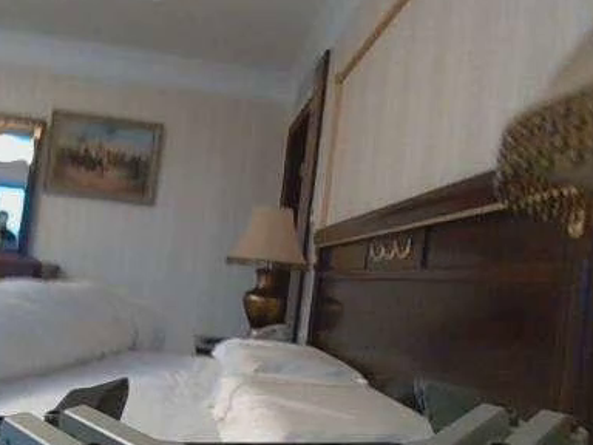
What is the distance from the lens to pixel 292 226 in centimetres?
313.3

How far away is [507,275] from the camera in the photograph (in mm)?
1136

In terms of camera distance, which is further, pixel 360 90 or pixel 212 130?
pixel 212 130

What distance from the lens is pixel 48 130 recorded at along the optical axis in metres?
4.213

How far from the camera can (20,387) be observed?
1444 millimetres

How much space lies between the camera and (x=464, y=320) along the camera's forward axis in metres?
1.287

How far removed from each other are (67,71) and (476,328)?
387.6 centimetres

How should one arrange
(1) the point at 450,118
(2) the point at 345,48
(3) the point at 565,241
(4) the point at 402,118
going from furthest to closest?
1. (2) the point at 345,48
2. (4) the point at 402,118
3. (1) the point at 450,118
4. (3) the point at 565,241

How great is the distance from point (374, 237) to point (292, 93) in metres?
2.808

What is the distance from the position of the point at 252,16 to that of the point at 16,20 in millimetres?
1650

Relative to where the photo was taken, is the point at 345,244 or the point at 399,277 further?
the point at 345,244

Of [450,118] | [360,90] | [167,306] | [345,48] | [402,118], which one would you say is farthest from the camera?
[167,306]

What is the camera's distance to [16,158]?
13.561 feet

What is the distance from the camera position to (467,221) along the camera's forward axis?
1349mm

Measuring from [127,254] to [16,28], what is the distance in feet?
5.711

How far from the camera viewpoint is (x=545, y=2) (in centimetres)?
124.3

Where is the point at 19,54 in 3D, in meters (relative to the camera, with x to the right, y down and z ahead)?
(-1.988, -1.205, 4.223)

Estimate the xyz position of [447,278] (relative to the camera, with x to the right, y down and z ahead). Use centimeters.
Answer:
(33.7, 12.9, 139.3)

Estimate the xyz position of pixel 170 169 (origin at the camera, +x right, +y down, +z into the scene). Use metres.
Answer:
(-0.918, -0.386, 4.359)

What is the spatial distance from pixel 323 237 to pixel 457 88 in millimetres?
1135

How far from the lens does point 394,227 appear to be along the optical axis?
5.801ft

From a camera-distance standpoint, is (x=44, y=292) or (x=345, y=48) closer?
(x=44, y=292)

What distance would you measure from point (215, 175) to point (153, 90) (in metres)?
0.765
